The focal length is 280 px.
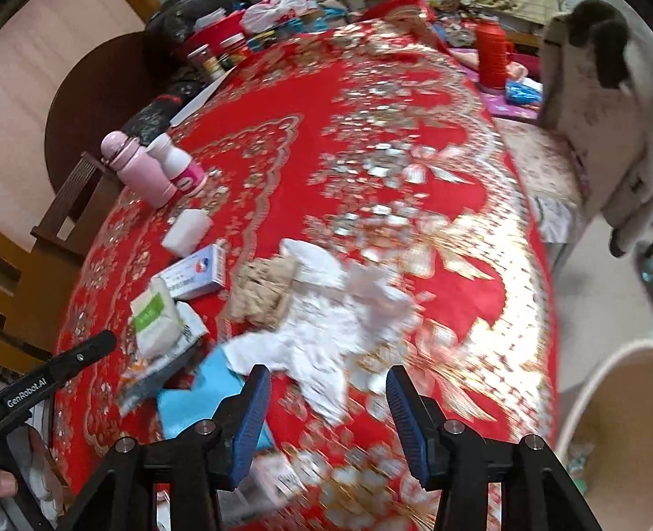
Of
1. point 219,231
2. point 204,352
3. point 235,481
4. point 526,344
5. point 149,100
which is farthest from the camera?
point 149,100

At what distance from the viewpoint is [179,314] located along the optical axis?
0.252m

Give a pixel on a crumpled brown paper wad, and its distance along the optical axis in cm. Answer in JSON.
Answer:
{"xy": [262, 292], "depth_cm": 20.5}

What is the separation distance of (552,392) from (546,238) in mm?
565

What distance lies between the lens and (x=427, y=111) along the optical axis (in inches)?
12.73

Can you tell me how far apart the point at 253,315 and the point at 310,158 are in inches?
8.70

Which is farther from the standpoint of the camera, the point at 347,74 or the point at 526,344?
the point at 347,74

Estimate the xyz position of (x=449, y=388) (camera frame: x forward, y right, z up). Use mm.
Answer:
(160, 82, -79)

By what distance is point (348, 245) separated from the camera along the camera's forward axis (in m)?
0.246

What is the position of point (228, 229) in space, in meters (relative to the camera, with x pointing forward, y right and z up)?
(0.318, -0.114, 0.044)

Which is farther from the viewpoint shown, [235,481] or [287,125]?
[287,125]

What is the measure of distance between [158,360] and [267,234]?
0.166 m

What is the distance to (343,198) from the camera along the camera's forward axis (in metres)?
0.279

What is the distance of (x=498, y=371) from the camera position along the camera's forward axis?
15.4 centimetres

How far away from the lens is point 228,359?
194mm

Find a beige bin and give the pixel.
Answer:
(633, 457)

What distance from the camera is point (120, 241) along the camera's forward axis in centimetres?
44.6

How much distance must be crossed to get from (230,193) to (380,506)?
378mm

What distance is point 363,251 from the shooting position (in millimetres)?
238
